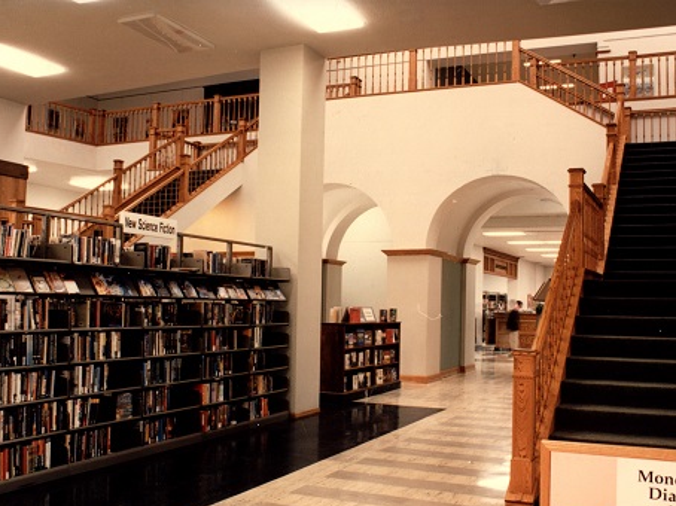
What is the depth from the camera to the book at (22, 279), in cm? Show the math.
Opposite edges: (14, 267), (25, 292)
True span across the line of sight ≈ 20.4 cm
Span in the image = √((25 − 14)² + (292 − 267)²) = 27 px
Focal length ≈ 700 px
Distance from the camera = focal length × true span ÷ span in the image = 700 × 20.4 ÷ 27 = 528.9 cm
